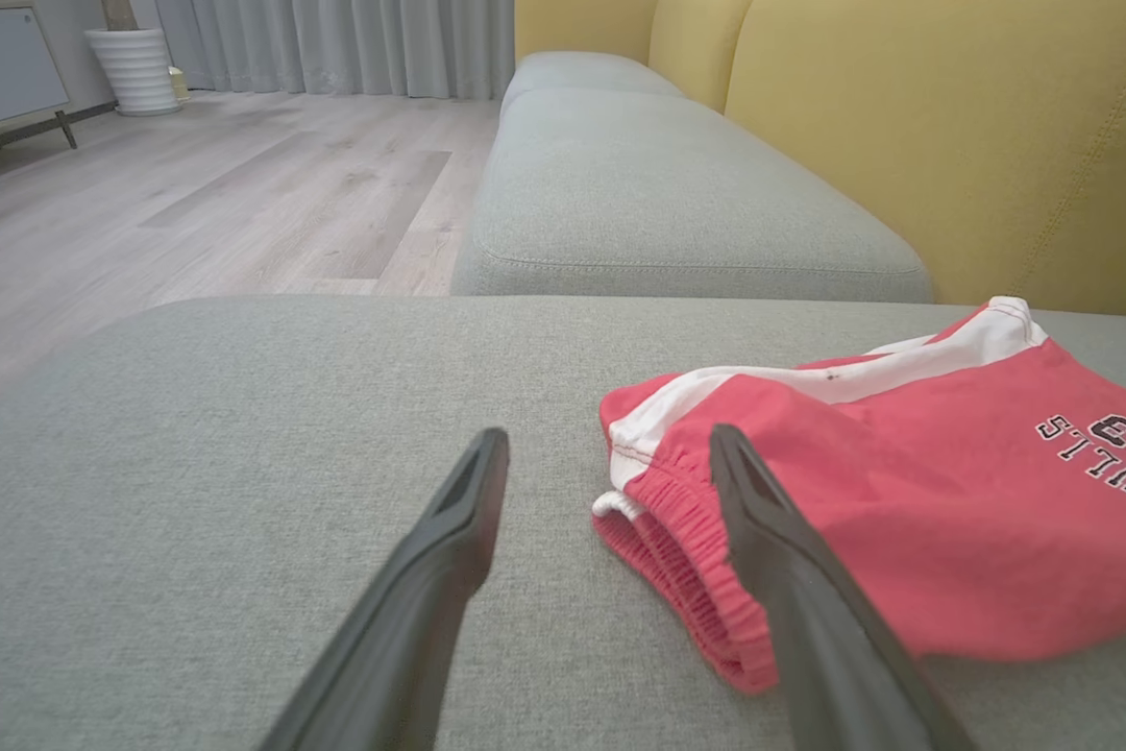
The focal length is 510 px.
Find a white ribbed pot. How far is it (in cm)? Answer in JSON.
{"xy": [130, 50], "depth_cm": 230.3}
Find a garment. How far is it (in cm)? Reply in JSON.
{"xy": [1048, 561], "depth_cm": 14.7}
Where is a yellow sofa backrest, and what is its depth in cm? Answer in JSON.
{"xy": [1038, 128], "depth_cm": 50.2}
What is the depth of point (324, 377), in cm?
27.5
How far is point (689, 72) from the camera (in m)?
1.671
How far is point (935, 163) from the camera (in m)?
0.639
